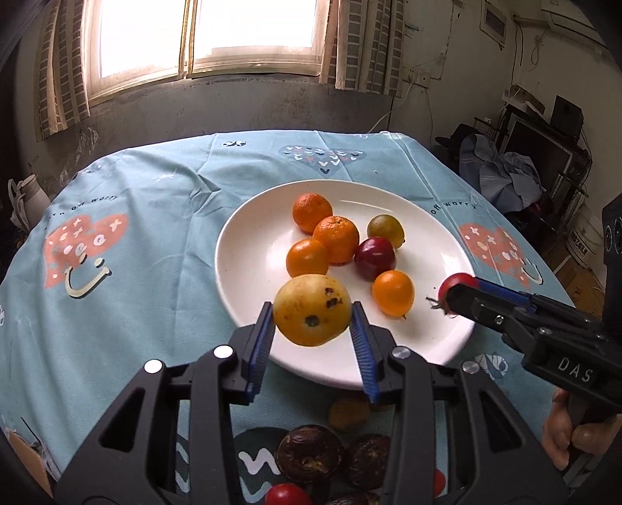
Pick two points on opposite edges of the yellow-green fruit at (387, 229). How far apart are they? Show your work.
True size ≈ 4.3 cm
Opposite edges: (369, 221), (405, 238)
Size in the image = √((405 − 369)² + (238 − 221)²) = 40 px
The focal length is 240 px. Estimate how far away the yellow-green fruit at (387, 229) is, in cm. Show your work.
Depth = focal length × true size / size in the image = 240 × 4.3 / 40 = 25.8 cm
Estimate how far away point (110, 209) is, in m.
0.25
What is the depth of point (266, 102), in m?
0.85
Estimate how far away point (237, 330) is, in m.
0.09
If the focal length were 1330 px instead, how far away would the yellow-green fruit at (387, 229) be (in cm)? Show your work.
Depth = focal length × true size / size in the image = 1330 × 4.3 / 40 = 143.0 cm
